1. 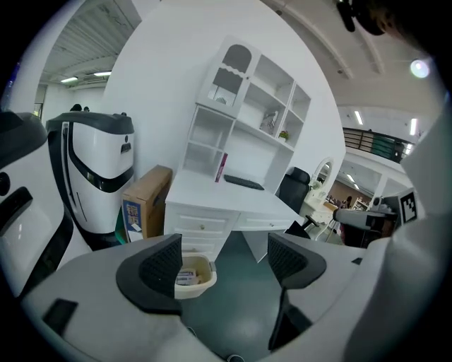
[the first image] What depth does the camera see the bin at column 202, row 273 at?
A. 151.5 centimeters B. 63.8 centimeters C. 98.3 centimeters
B. 63.8 centimeters

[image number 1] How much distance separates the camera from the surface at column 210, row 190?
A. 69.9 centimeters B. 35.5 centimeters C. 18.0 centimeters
A. 69.9 centimeters

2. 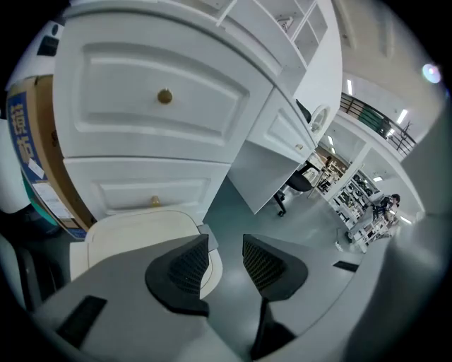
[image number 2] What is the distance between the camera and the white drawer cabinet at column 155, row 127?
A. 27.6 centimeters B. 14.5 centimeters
B. 14.5 centimeters

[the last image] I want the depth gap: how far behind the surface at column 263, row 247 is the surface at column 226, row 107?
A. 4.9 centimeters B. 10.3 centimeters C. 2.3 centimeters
B. 10.3 centimeters

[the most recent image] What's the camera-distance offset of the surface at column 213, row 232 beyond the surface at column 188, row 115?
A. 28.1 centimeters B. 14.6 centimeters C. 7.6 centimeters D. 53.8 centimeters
D. 53.8 centimeters

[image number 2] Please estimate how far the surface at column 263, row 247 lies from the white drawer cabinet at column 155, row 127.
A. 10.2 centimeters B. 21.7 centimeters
B. 21.7 centimeters

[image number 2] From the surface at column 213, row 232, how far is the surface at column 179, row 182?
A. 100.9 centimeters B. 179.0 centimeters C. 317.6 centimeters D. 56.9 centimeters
D. 56.9 centimeters

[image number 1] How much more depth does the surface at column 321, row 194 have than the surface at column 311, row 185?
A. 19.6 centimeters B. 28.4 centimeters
B. 28.4 centimeters

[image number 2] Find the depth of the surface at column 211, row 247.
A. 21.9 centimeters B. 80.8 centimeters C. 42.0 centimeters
A. 21.9 centimeters

